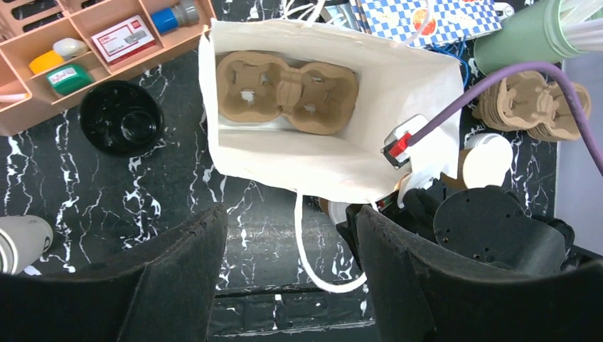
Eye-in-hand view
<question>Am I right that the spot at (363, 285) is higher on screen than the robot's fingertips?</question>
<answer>no</answer>
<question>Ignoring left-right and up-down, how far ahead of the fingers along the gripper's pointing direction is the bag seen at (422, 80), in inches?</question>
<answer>7.1 in</answer>
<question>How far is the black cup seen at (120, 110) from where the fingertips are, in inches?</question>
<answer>14.6 in</answer>
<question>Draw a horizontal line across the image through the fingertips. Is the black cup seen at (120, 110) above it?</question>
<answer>yes</answer>
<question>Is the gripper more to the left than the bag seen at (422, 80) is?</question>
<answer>yes</answer>
